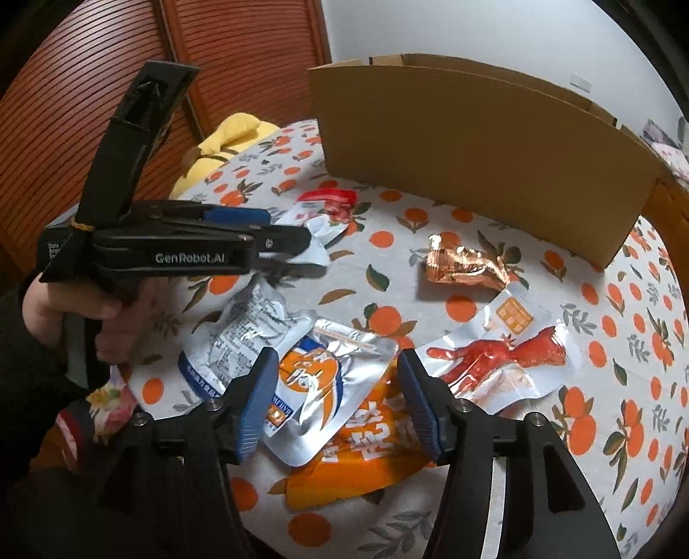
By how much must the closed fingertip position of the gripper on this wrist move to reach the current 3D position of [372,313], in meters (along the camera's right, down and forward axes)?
(0.020, -0.019, 0.032)

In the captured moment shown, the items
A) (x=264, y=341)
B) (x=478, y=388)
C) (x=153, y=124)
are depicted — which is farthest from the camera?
(x=264, y=341)

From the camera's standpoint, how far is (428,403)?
7.9 centimetres

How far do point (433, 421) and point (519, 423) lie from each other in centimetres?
3.2

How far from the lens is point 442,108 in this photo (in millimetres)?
151

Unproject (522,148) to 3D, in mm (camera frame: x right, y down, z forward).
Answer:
(132, -98, 137)

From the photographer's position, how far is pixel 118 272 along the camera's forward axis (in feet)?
0.287

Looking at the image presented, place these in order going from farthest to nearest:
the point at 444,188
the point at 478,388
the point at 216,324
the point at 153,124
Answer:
the point at 444,188 > the point at 216,324 > the point at 478,388 > the point at 153,124

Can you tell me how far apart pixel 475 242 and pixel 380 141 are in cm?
11.9

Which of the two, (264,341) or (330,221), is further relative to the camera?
(330,221)

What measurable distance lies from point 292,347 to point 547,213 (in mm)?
216

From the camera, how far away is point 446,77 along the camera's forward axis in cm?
12.8

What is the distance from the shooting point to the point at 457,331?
0.140 m

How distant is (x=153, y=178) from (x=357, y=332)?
0.800 m

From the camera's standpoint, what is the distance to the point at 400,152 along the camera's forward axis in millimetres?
205

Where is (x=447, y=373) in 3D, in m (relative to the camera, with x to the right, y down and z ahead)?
(0.055, 0.044, 0.120)

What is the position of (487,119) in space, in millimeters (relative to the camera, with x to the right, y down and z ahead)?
(105, -117, 137)

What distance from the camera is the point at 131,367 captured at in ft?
0.510

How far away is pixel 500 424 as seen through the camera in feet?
0.218

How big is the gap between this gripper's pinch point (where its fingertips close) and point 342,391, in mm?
22

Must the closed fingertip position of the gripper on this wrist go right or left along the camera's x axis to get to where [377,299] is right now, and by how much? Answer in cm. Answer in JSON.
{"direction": "right", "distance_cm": 2.4}

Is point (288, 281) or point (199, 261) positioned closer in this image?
point (199, 261)

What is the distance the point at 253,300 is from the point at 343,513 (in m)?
0.135

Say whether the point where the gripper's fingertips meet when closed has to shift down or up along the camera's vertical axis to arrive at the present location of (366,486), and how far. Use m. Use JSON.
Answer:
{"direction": "down", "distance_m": 0.047}

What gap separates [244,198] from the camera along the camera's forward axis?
0.274 metres

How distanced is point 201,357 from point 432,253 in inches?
6.38

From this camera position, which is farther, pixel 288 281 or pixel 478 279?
pixel 288 281
